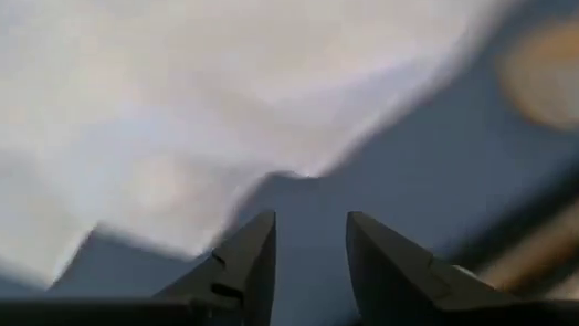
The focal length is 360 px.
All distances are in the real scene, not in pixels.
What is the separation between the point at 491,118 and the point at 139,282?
12.87 inches

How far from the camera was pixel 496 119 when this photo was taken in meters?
0.31

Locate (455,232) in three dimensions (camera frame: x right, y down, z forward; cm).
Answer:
(14.5, 6.1, 31.7)

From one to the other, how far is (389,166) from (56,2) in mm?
293

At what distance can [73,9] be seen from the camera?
26.5cm

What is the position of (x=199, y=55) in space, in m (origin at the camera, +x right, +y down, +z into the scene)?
(-0.071, -0.085, 0.280)

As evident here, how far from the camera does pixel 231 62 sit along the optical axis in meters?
0.28

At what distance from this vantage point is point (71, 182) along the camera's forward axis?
27.6 centimetres

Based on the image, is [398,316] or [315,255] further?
[315,255]

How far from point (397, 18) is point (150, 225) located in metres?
0.26

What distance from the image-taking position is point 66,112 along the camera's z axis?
271mm

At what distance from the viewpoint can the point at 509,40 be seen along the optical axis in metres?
0.31

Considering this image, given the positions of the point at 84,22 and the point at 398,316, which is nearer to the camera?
the point at 398,316

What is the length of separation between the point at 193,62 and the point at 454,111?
22.0 centimetres

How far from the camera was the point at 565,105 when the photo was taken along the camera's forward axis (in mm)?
272

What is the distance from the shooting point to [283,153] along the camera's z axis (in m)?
0.29

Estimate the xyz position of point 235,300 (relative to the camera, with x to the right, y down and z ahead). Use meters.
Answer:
(-0.010, 0.025, 0.065)

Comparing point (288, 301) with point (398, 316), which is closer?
point (398, 316)

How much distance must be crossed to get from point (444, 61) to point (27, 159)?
34.6cm

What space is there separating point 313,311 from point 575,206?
0.24m

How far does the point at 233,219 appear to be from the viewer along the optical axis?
29.5cm
